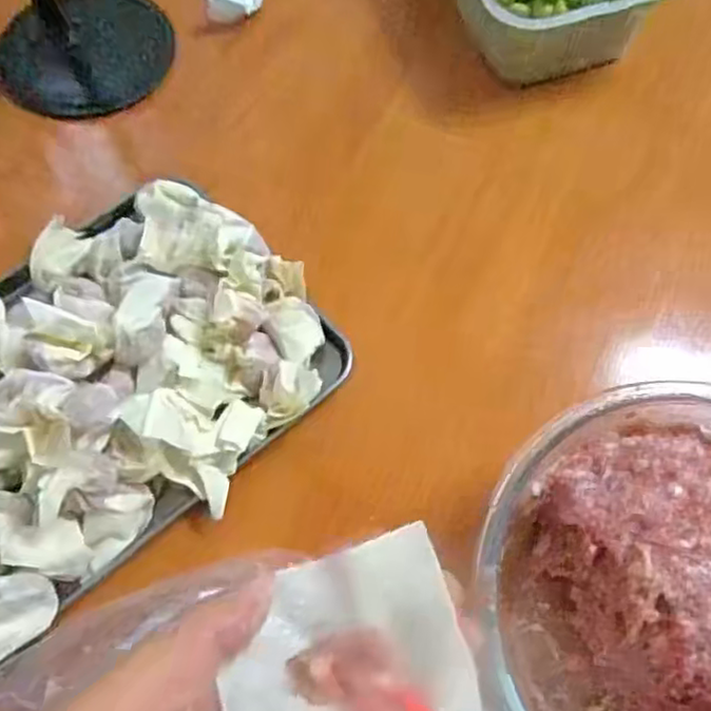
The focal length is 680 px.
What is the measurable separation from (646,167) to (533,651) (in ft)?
0.899

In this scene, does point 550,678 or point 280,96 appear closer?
point 550,678

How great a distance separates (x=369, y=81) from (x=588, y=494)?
282 mm

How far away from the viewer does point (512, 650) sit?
0.268m

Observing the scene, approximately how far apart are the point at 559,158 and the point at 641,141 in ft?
0.169

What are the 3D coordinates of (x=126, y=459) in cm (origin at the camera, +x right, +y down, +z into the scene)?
(-9.8, 4.5, 30.5)

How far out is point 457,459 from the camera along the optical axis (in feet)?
1.054

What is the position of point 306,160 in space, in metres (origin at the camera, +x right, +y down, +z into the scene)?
(-0.026, -0.108, 0.397)

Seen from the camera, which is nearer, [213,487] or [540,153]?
[213,487]

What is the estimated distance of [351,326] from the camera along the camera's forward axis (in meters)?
0.347

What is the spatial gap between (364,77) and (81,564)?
30.7 cm

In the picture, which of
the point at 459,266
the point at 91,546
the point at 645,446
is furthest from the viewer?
the point at 459,266

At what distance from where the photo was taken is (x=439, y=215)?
37.6 centimetres

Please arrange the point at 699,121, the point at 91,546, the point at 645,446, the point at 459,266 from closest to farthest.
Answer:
1. the point at 645,446
2. the point at 91,546
3. the point at 459,266
4. the point at 699,121

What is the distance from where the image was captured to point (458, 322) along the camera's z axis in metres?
0.348

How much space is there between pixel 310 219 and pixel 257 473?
0.140m

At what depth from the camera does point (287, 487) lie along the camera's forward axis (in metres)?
0.324

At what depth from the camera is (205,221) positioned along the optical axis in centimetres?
35.6

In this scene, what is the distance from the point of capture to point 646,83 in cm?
40.9

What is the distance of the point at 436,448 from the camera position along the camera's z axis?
32.6 cm

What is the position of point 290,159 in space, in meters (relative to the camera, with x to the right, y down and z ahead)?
(-0.035, -0.109, 0.399)

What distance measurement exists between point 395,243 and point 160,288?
0.400 ft

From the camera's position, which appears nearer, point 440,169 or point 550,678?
point 550,678
